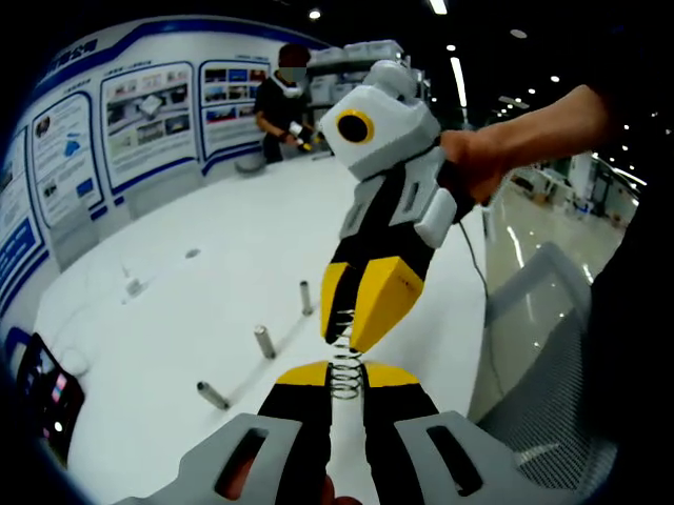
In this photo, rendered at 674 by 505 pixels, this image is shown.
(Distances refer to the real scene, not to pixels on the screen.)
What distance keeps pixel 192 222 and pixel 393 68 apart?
69.4 cm

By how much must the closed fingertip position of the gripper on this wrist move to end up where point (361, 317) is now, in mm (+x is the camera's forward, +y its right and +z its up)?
(-14, 6, 31)

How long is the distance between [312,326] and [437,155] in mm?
261

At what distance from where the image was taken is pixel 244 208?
0.656 metres

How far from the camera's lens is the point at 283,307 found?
32.9cm

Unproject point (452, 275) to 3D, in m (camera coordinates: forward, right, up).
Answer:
(0.394, 0.216, -0.033)

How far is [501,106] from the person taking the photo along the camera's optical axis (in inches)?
140.46

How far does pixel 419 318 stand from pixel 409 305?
230 millimetres

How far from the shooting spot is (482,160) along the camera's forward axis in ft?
0.488

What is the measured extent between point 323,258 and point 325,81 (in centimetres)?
268.4

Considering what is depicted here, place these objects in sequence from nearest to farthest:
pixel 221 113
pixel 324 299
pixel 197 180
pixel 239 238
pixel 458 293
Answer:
pixel 324 299 < pixel 458 293 < pixel 239 238 < pixel 197 180 < pixel 221 113

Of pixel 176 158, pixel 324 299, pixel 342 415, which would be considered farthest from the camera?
pixel 176 158

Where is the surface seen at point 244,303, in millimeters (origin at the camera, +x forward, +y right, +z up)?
(332, -154, -73)

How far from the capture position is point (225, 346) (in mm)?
262

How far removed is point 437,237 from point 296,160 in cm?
140.9

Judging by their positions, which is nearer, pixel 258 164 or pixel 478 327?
pixel 478 327

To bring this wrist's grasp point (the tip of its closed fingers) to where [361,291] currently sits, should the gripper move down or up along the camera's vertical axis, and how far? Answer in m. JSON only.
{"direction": "up", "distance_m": 0.042}

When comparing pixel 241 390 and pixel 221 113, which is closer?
pixel 241 390

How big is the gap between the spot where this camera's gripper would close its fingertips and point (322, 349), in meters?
0.168

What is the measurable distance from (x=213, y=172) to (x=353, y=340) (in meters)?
2.454

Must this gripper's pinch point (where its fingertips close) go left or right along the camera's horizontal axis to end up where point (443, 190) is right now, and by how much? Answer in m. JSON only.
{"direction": "right", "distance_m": 0.053}

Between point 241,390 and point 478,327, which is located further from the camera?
point 478,327

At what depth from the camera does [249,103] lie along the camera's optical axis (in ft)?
6.255

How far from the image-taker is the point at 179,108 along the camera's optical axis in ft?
4.201

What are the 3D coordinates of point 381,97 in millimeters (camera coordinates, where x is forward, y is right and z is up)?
(115, 26, 103)

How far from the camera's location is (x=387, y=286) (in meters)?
0.100

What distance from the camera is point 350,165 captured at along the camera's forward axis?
6.44 inches
